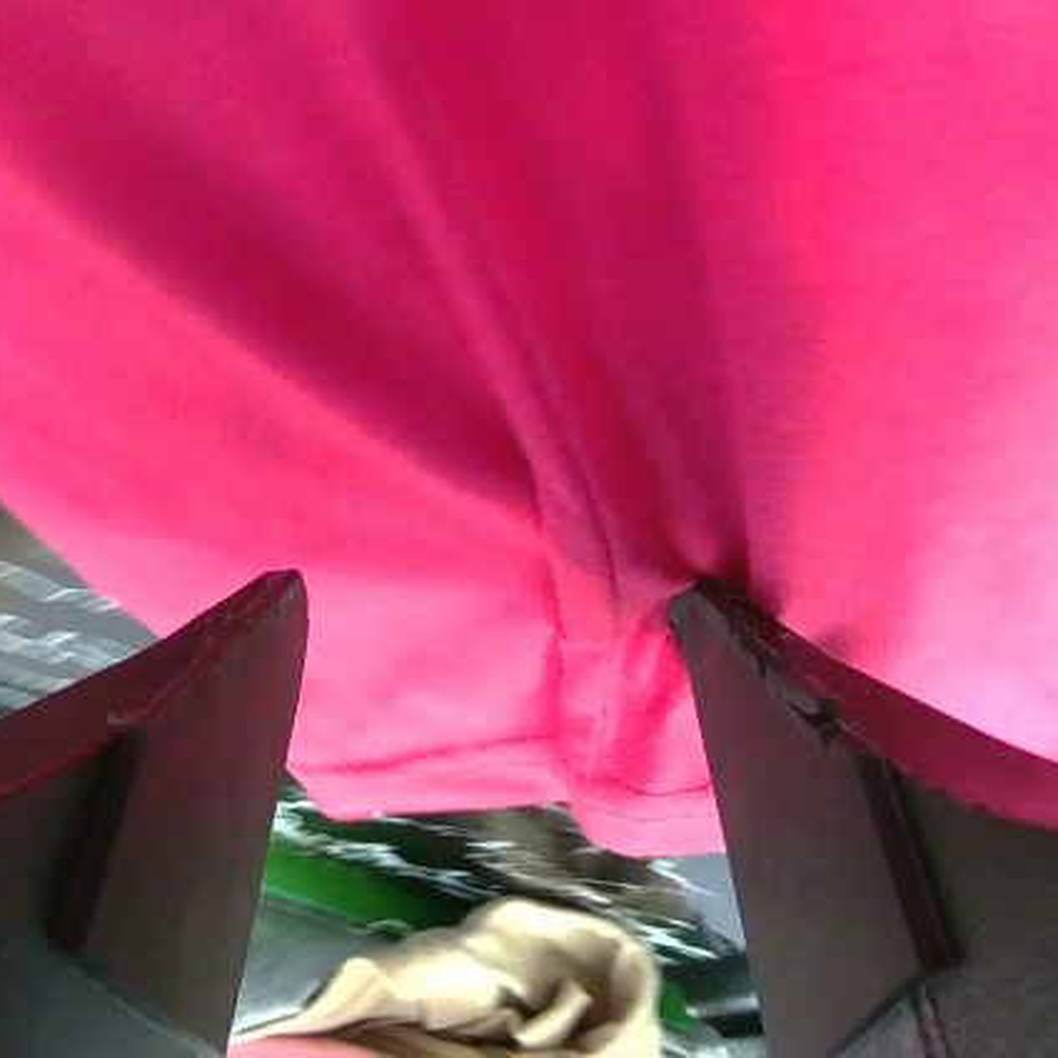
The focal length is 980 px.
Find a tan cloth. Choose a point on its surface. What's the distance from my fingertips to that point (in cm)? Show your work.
Where the fingertips would meet: at (497, 594), depth: about 14.9 cm
Tan cloth: at (532, 976), depth: about 30.4 cm
Ahead = object depth - fingertip depth = 30.4 - 14.9 = 15.5 cm
Right of the fingertips: about 0.9 cm
Down from the fingertips: about 14.1 cm
Distance = sqrt(ahead^2 + right^2 + down^2) = sqrt(15.5^2 + 0.9^2 + 14.1^2) = 21.0 cm
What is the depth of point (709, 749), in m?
0.136
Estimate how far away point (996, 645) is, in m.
0.137
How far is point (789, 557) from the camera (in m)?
0.129
